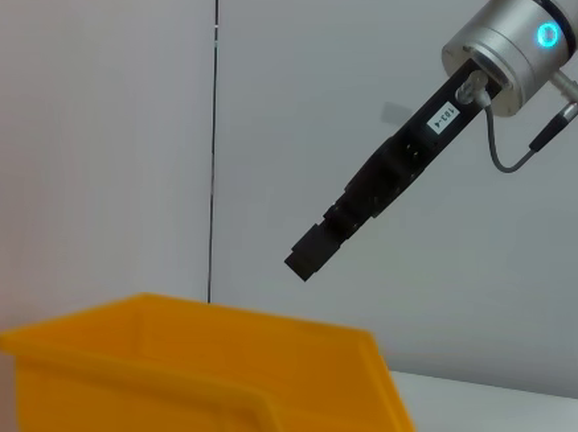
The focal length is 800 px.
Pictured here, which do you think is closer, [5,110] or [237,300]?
[5,110]

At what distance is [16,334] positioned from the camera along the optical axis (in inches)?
18.67

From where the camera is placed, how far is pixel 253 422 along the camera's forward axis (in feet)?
1.295

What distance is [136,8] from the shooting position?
70.2cm

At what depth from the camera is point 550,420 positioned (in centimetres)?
69.4

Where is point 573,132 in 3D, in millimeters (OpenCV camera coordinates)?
(267, -78, 769)

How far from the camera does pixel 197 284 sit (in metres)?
0.864

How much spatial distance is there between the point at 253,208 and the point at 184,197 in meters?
0.083

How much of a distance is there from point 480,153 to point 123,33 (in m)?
0.355

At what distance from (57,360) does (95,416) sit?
0.038 meters

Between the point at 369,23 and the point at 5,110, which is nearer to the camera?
the point at 5,110

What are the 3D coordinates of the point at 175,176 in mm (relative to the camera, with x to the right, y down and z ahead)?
(-112, -39, 793)

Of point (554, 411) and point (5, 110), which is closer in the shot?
point (5, 110)

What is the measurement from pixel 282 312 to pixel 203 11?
323 millimetres

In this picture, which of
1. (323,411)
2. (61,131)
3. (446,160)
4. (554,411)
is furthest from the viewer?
(446,160)

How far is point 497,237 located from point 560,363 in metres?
0.138

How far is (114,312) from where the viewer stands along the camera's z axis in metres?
0.553

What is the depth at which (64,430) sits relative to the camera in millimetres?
459

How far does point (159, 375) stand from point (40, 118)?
25.1cm

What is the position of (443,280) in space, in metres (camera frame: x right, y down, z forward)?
(0.156, 0.065, 0.811)

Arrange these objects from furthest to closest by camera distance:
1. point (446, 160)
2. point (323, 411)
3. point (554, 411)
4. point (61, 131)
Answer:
point (446, 160), point (554, 411), point (61, 131), point (323, 411)

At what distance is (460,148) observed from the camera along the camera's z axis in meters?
0.798

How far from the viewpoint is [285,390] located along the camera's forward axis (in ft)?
1.738
